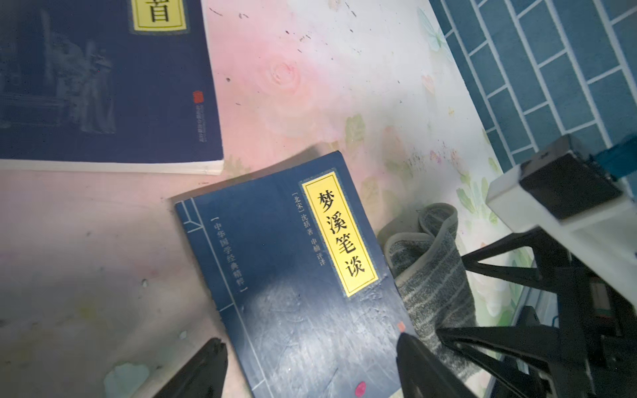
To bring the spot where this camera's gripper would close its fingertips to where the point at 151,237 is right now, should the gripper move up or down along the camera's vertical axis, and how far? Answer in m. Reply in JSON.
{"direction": "up", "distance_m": 0.037}

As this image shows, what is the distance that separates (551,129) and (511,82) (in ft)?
0.369

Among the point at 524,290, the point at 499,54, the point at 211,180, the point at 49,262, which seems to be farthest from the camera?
the point at 499,54

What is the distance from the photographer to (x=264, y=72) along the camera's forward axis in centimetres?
19.2

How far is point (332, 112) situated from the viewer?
22.8 centimetres

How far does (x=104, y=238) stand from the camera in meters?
0.119

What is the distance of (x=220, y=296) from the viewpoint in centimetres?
13.3

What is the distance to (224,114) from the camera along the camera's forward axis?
16.6 centimetres

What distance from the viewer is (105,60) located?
0.125 m

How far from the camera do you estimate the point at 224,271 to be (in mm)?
137

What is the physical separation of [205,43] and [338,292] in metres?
0.182

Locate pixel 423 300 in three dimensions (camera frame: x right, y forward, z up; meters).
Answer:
(0.099, 0.198, -0.073)

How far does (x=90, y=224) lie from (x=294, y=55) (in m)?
0.204

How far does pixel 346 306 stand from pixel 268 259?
0.219ft

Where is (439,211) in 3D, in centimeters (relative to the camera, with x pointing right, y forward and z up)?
(14.6, 25.4, 0.1)

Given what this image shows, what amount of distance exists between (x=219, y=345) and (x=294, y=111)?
177 millimetres

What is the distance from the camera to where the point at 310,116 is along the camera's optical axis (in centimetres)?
21.0

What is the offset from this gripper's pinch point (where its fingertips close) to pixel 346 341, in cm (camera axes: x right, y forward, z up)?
(2.5, 6.4, -3.6)

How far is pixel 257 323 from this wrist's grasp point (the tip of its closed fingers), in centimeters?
5.7

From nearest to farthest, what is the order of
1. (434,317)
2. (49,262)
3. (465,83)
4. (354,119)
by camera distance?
(49,262) < (434,317) < (354,119) < (465,83)

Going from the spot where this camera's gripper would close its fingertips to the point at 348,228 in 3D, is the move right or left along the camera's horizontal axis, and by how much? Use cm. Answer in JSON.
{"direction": "right", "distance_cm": 2.8}

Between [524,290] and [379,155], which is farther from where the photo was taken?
[524,290]

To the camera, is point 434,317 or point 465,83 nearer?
point 434,317

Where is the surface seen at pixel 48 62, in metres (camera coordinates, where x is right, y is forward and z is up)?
(-0.135, 0.115, 0.073)

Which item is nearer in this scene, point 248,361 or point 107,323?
point 107,323

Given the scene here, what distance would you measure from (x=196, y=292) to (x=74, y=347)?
0.178 feet

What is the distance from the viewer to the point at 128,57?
13.0 centimetres
